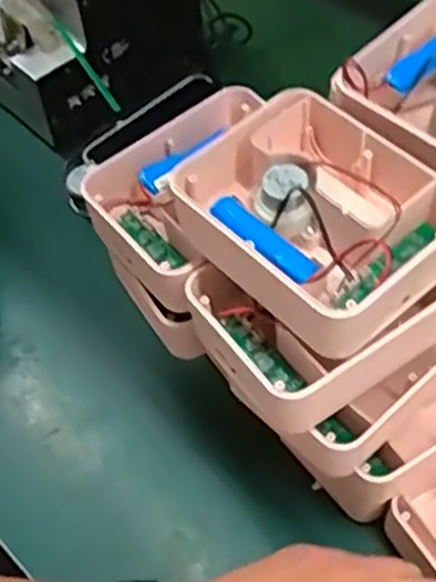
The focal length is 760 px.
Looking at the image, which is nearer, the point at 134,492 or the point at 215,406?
the point at 134,492

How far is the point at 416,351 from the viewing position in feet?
1.33

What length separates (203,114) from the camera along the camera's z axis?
1.589ft

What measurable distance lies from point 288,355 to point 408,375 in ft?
0.23

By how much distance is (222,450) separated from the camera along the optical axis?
67.9cm

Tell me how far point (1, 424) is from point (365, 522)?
27.6cm

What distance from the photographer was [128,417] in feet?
2.11

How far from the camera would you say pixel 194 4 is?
0.73 m

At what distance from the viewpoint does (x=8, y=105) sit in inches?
28.83

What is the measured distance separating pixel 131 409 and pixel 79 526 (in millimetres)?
143

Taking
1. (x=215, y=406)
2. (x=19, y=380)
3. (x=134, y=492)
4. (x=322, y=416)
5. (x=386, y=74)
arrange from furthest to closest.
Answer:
(x=215, y=406) > (x=19, y=380) > (x=134, y=492) > (x=386, y=74) > (x=322, y=416)

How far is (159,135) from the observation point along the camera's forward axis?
0.47 metres

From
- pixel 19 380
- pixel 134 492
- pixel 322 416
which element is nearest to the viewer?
pixel 322 416

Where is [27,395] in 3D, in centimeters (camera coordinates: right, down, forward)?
(-14.3, 7.9, 56.8)

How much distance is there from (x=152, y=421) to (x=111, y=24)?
0.33m

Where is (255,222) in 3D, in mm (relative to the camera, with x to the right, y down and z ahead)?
(19, -34, 391)

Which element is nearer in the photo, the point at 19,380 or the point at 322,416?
the point at 322,416

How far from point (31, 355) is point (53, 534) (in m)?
0.15

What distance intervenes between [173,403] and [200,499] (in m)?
0.11

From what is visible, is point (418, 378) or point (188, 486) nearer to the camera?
point (418, 378)

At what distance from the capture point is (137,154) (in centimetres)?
46.9

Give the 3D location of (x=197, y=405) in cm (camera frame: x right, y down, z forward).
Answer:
(-1.8, 10.0, 65.7)

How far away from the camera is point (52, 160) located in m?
0.72
